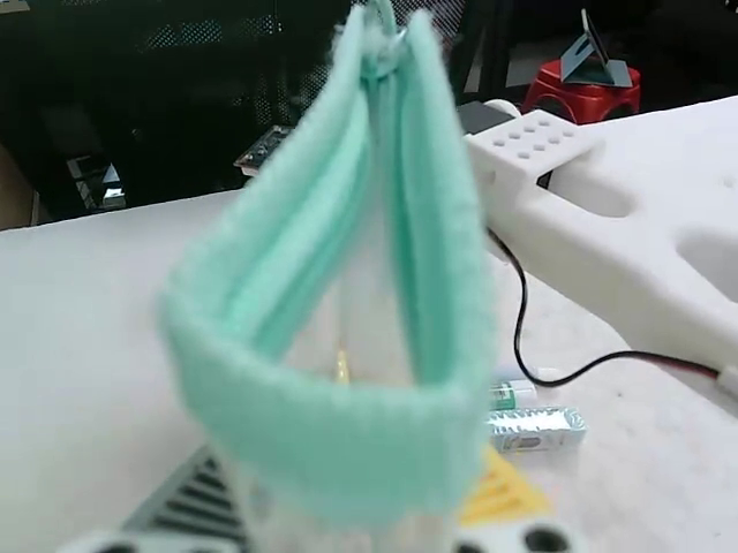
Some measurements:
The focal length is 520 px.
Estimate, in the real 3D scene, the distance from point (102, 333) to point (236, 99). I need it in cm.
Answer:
32.3 centimetres
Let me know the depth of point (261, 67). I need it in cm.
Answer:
54.9 centimetres
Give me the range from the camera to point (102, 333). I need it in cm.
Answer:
35.8 centimetres
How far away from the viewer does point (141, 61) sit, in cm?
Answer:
52.3 centimetres
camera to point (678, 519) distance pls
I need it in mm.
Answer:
242 millimetres
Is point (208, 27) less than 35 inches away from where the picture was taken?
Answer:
Yep
